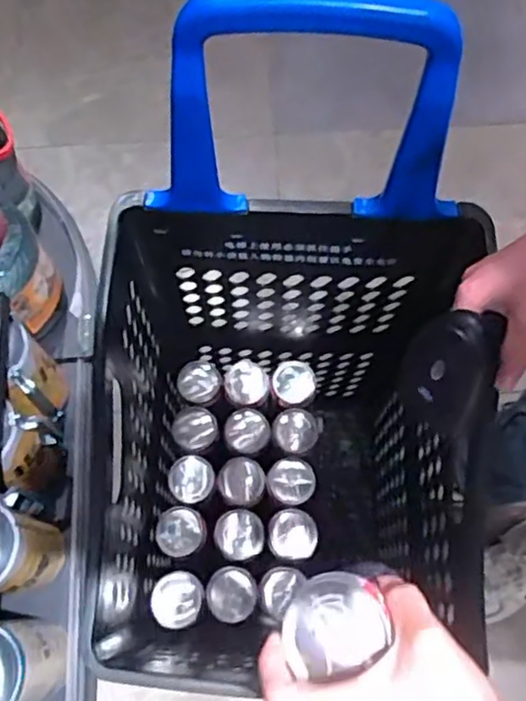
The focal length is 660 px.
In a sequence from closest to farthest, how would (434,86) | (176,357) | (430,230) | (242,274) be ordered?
(434,86), (430,230), (242,274), (176,357)

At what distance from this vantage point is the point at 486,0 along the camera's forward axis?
5.169 feet

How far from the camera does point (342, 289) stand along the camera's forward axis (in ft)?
2.602

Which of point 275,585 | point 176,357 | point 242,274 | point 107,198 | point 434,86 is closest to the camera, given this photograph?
point 434,86

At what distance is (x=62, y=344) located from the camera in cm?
114.1

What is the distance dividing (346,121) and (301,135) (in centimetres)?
10.7

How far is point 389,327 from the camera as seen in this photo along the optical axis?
876 millimetres

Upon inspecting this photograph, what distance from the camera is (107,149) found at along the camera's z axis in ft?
4.914

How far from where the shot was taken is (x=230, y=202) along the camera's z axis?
661 millimetres

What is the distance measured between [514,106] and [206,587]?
4.213 ft

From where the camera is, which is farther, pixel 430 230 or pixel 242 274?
pixel 242 274

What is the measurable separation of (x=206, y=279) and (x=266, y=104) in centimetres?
69.4

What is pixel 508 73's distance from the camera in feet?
5.126

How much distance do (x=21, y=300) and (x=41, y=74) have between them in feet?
2.598

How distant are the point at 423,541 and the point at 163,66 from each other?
1270 mm

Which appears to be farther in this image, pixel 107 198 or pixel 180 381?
pixel 107 198

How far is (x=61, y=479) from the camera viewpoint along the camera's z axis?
107.5 centimetres

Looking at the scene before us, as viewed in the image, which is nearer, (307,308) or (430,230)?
(430,230)

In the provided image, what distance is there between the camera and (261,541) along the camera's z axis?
882mm

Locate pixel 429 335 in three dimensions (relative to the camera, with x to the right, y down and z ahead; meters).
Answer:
(0.119, -0.013, 0.485)

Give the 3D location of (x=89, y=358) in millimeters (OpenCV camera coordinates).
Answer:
(-301, 10, 1145)

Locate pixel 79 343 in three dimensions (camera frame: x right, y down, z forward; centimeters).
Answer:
(-32.0, -1.6, 114.6)

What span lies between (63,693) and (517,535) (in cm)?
72.1
